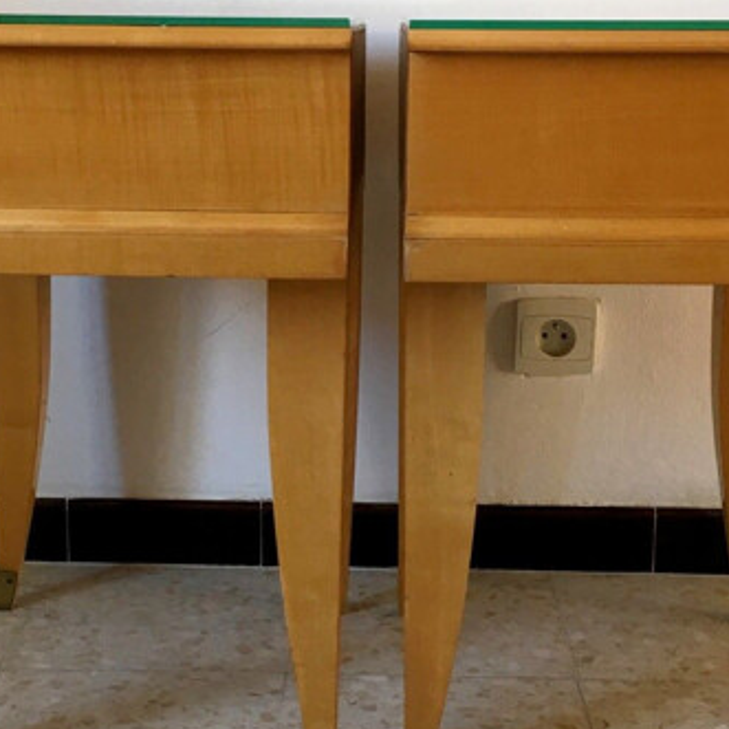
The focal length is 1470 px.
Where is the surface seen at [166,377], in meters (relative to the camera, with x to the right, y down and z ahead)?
(-0.22, 0.01, 1.64)

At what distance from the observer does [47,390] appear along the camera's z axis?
1.58m

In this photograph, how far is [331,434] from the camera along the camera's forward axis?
3.73 feet

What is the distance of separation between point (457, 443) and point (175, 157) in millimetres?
307

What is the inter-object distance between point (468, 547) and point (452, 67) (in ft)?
1.22

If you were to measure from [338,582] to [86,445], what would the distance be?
1.89 ft

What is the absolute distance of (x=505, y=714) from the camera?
1328 millimetres

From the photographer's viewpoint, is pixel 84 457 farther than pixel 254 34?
Yes

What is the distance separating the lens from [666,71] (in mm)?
1055

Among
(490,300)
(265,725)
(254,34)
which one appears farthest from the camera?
(490,300)

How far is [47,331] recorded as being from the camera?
1.53 m

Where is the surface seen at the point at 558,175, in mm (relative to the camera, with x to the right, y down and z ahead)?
(141, -138, 1074)

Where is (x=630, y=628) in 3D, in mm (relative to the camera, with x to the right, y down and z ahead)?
(274, 272, 1516)

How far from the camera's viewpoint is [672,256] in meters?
1.07

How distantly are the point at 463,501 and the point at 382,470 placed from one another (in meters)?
0.50

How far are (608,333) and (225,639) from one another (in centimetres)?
53

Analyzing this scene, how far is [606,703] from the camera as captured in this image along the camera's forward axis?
4.42ft

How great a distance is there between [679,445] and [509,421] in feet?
0.63

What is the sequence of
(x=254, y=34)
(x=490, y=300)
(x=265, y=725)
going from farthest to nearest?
(x=490, y=300), (x=265, y=725), (x=254, y=34)

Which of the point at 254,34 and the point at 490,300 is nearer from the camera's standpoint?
the point at 254,34

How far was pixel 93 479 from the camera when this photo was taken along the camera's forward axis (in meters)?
1.67

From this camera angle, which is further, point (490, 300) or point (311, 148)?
point (490, 300)

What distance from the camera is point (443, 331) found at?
112 centimetres
